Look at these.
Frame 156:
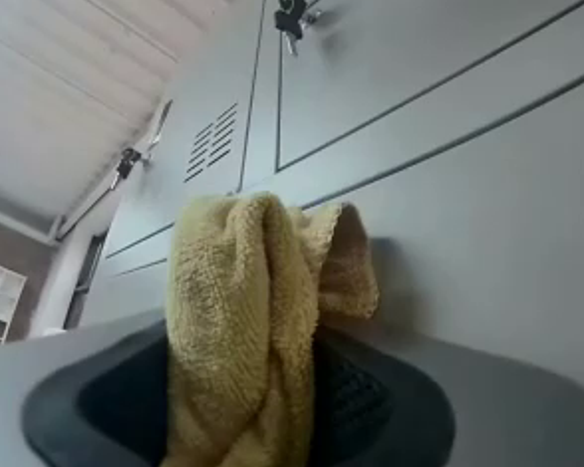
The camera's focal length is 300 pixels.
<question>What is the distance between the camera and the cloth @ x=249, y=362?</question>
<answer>7.7cm</answer>
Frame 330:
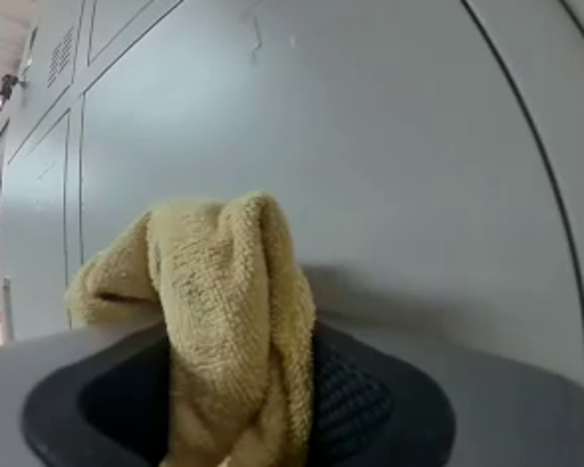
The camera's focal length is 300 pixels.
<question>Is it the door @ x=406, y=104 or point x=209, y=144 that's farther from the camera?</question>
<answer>point x=209, y=144</answer>
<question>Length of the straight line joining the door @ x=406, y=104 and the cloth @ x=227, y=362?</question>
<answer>9.9cm</answer>
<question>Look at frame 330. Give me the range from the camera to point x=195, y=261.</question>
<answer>8.4cm</answer>
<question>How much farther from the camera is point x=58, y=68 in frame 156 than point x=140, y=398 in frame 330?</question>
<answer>140.4cm</answer>
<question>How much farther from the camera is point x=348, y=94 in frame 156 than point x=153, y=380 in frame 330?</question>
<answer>6.6cm</answer>
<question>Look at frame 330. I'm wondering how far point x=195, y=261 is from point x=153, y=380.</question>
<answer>3.9cm</answer>
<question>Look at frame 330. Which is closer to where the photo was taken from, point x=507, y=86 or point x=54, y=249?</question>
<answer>point x=507, y=86</answer>
